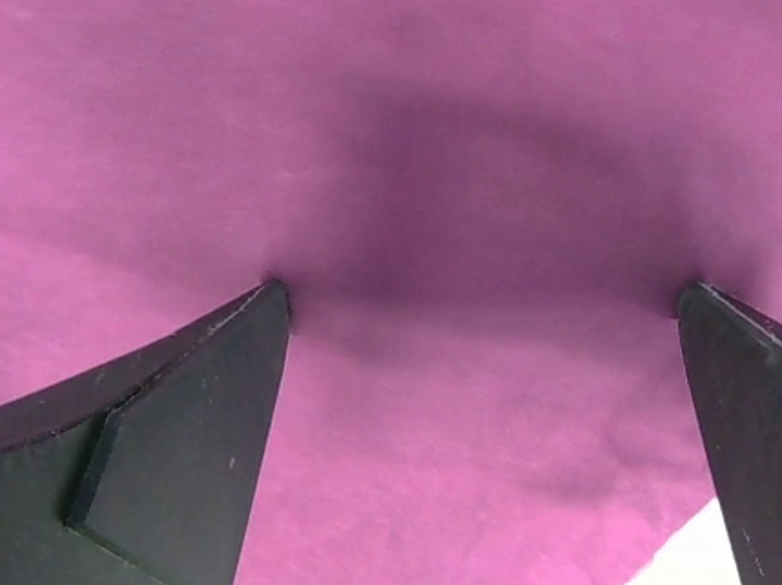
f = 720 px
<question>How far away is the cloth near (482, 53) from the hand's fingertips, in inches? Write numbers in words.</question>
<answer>Two inches</answer>
